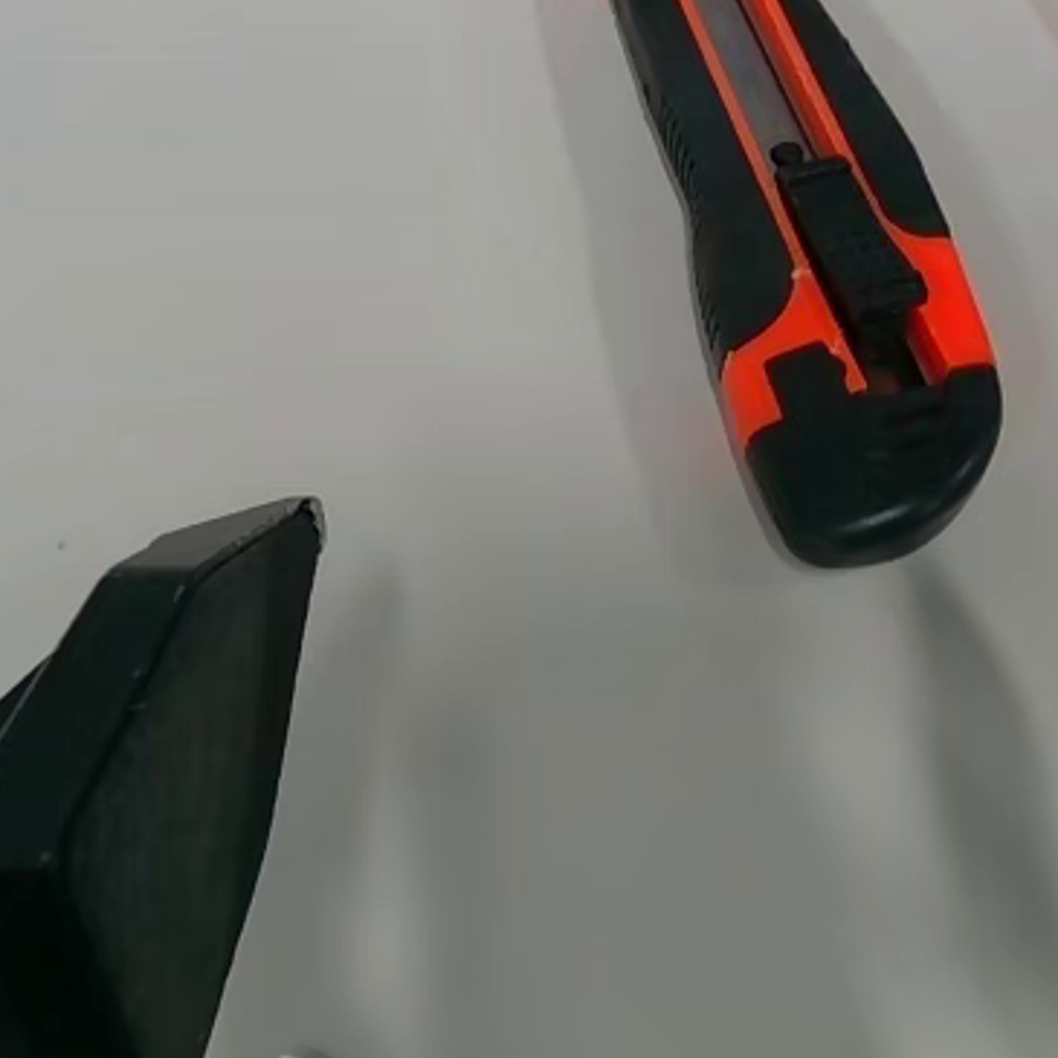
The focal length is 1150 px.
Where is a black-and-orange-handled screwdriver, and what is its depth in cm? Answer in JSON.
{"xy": [850, 349], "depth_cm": 15.1}
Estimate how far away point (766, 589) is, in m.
0.150
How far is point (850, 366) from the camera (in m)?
0.147
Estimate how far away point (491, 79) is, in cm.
18.6
